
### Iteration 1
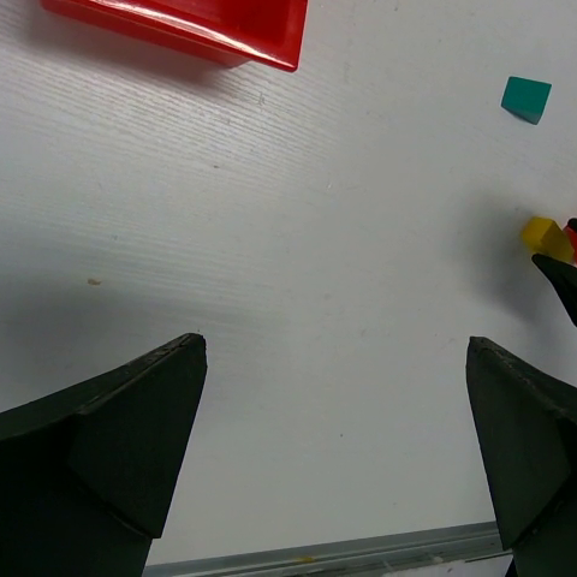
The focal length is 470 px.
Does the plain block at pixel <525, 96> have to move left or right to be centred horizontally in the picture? left
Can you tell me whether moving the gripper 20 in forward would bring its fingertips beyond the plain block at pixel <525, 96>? yes

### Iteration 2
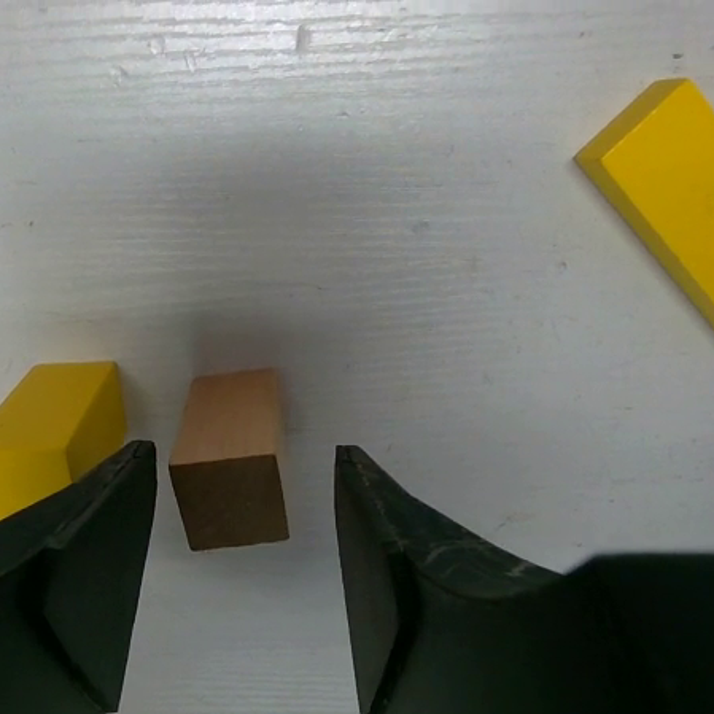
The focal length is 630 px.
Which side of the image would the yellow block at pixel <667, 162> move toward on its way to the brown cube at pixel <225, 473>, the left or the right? left
